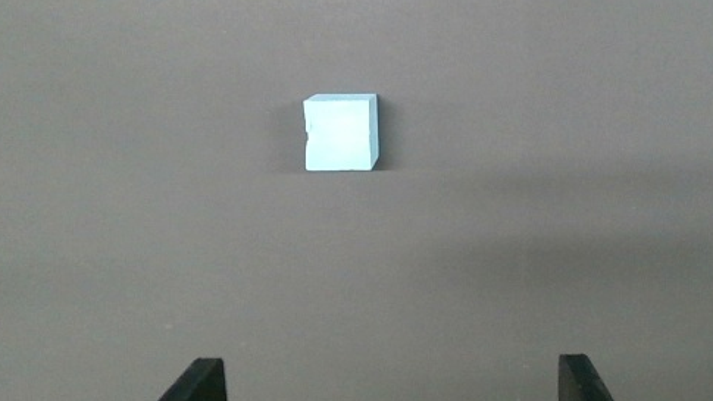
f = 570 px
Query: What's the camera's distance to the blue block located at (340, 119)?
Result: 49.0 cm
Query: What gripper opening do I need for the blue block located at (340, 119)?
Result: 6.1 cm
